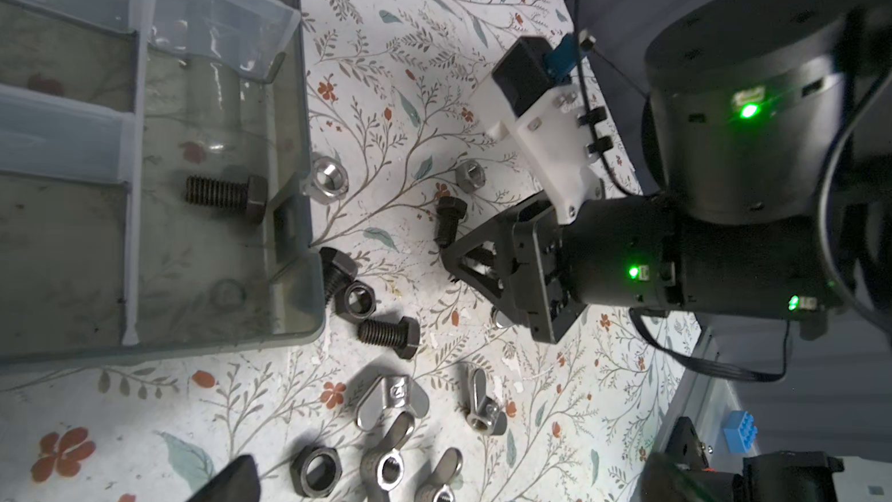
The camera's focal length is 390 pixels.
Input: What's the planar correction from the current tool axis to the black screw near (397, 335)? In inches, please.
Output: 1.1 in to the left / 2.1 in down
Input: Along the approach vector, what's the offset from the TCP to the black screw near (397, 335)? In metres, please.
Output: 0.123 m
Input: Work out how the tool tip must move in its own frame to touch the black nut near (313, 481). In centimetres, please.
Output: 6.6 cm to the left / 9.2 cm down / 6.4 cm forward
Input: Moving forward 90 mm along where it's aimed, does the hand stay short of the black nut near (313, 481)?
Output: no
